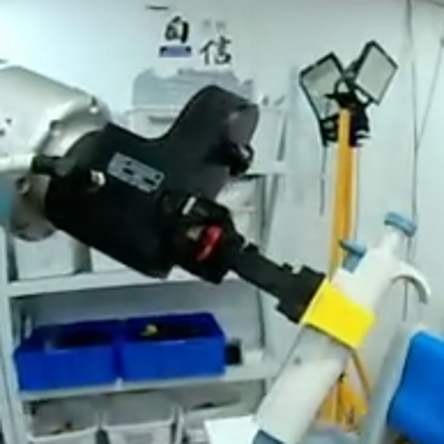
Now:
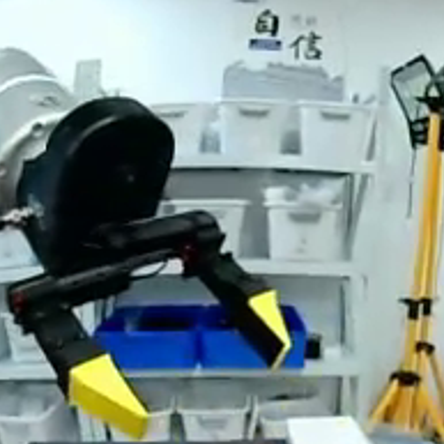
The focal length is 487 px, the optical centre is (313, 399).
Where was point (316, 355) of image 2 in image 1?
[236, 360]
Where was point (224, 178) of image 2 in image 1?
hidden
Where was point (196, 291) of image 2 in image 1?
[112, 304]
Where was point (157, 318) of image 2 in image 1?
[76, 335]
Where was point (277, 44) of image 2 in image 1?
[187, 51]
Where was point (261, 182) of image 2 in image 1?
hidden
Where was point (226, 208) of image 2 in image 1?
hidden
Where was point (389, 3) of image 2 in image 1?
[299, 3]
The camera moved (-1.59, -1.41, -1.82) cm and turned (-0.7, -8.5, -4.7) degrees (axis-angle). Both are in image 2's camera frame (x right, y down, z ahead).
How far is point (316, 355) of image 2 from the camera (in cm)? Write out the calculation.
Match in image 1: (236, 360)
Lens distortion: small
With the camera's turn undone = (236, 360) rotated by (0.7, 8.5, 4.7) degrees = (312, 351)
Parallax in x = 312 − 316 = -4 px, too small to triangulate
Depth by eye ≈ 207.5 cm
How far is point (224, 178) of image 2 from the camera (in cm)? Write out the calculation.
Match in image 1: hidden, so can't triangulate
Depth by eye ≈ 200.2 cm
